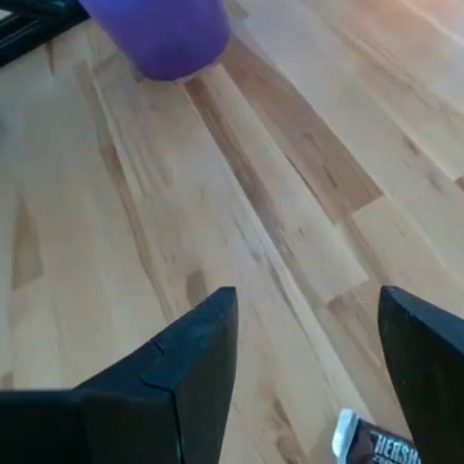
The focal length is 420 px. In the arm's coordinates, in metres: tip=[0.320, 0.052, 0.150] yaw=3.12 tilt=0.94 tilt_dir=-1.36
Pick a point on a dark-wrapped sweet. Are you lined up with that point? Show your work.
Dark-wrapped sweet: at (377, 444)
Going straight down, the gripper lands at: (376, 401)
Gap right in the image ~ -0.002 m
Gap up in the image ~ -0.023 m
Image right, in the arm's axes = (cos(yaw), sin(yaw)) = (cos(3.12), sin(3.12)) = (-1.000, 0.022)
Image up, in the arm's axes = (-sin(yaw), cos(yaw)) = (-0.022, -1.000)
Move = gap right * image right + gap up * image up = -0.002 * (-1.000, 0.022) + (-0.023) * (-0.022, -1.000) = (0.003, 0.023) m
Target = tip + move = (0.320, 0.052) + (0.003, 0.023) = (0.323, 0.075) m
Length of the move = sqrt(0.003**2 + 0.023**2) = 0.023 m
Lined up (within 0.02 m)? 0.023 >= 0.02, so no
